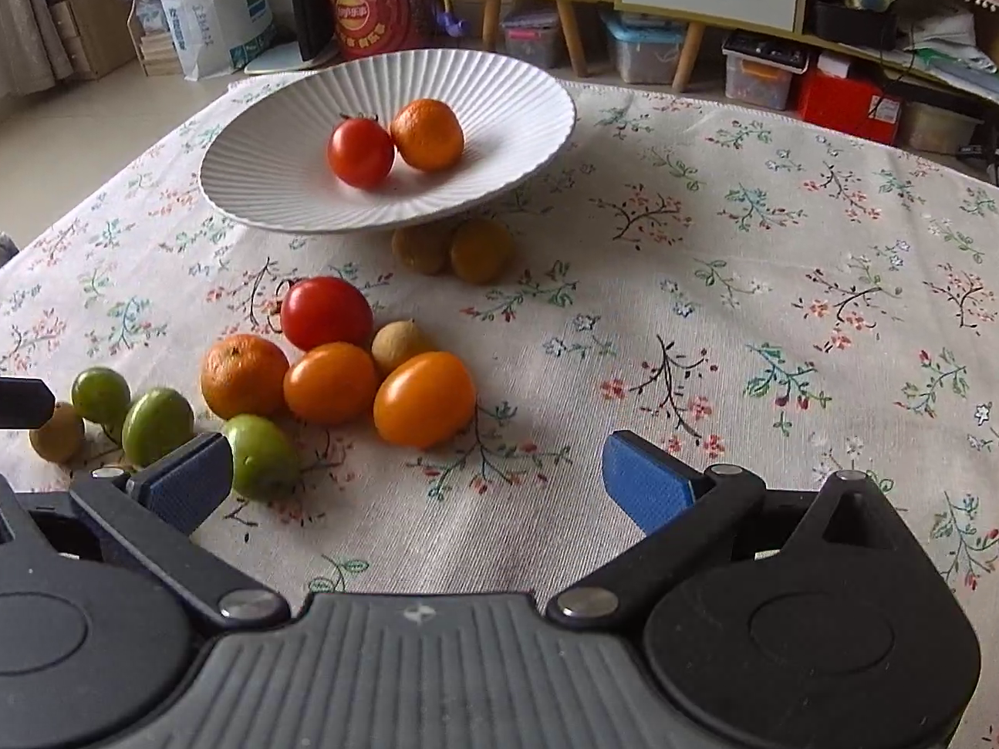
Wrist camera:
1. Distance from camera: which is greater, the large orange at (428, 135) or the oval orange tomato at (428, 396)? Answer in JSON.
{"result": "large orange"}
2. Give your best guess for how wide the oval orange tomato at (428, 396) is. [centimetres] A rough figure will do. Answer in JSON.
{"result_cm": 4}
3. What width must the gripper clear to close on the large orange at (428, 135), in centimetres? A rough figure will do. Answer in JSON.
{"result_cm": 4}
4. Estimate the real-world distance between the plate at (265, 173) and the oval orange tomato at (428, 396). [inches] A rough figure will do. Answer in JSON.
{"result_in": 7}
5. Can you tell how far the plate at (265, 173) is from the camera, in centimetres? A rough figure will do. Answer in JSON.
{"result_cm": 31}
